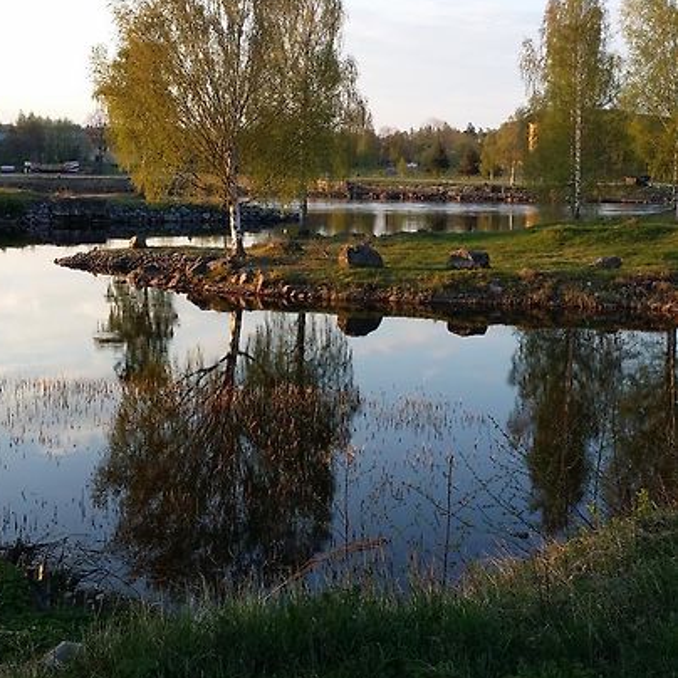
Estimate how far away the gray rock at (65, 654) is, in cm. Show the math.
Endpoints: (47, 667), (78, 642)
True size ≈ 27.0 cm
Size in pixels = sqrt((78 - 47)^2 + (667 - 642)^2) = 40 px
Focal length ≈ 930 px
Distance = focal length * true size / size in pixels = 930 * 27.0 / 40 = 627.8 cm
